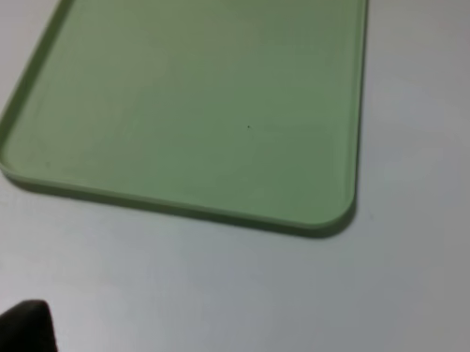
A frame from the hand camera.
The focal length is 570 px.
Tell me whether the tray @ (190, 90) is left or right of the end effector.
left
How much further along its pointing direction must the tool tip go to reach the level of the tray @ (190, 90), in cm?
35.8 centimetres
